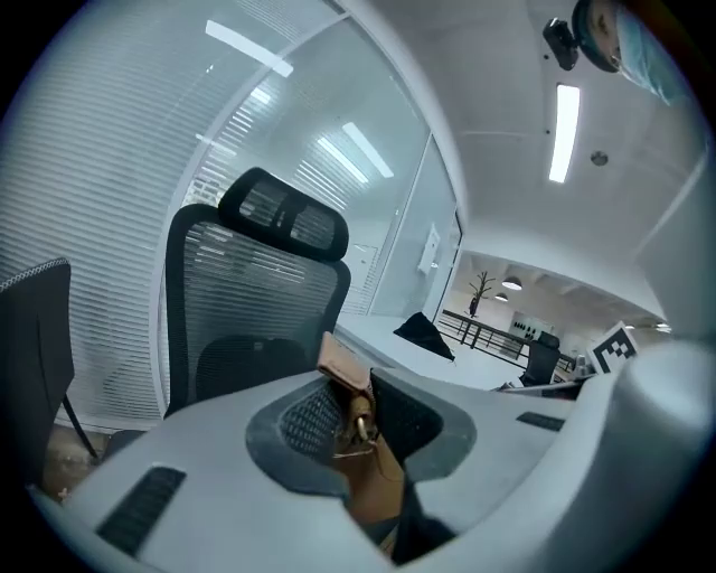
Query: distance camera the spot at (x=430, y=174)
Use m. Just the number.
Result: 1.26
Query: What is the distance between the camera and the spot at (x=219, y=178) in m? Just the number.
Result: 0.39
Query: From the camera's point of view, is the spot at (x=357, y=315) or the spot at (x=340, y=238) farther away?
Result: spot at (x=357, y=315)
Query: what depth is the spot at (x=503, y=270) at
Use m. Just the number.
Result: 3.25
